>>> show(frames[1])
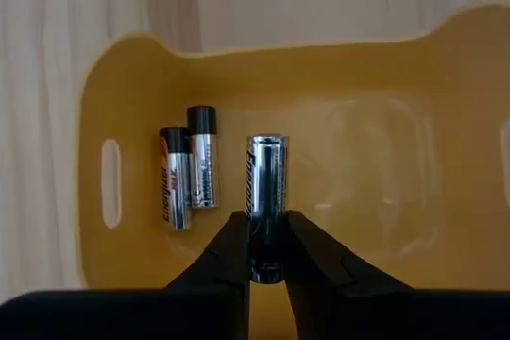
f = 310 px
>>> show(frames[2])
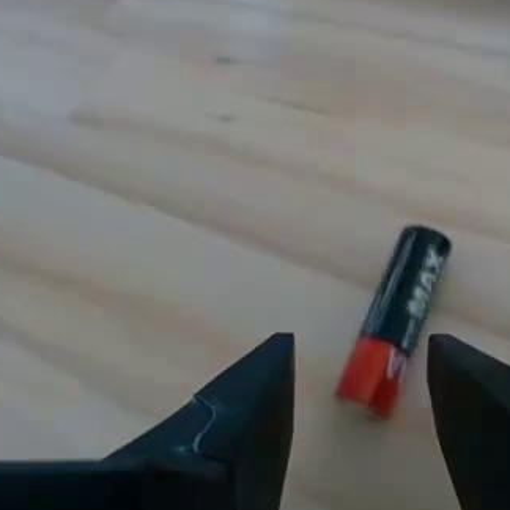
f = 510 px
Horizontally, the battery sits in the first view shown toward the left.
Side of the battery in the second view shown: right.
